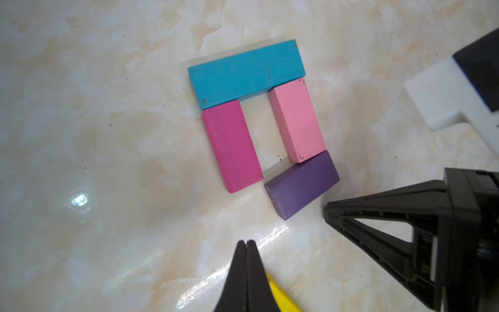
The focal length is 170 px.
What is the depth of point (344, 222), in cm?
14.8
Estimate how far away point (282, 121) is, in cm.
14.3
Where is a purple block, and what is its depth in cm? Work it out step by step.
Pixel: (299, 185)
Edges: (272, 203), (333, 164)
Apparent size = sqrt((333 - 272)^2 + (203 - 164)^2) = 72 px
Real size ≈ 6.2 cm
Distance from the camera = focal length * real size / apparent size = 170 * 6.2 / 72 = 14.6 cm
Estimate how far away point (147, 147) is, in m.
0.127
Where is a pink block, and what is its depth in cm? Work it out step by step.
Pixel: (290, 98)
Edges: (279, 127), (315, 115)
Apparent size = sqrt((315 - 279)^2 + (127 - 115)^2) = 38 px
Real size ≈ 3.1 cm
Distance from the camera = focal length * real size / apparent size = 170 * 3.1 / 38 = 13.9 cm
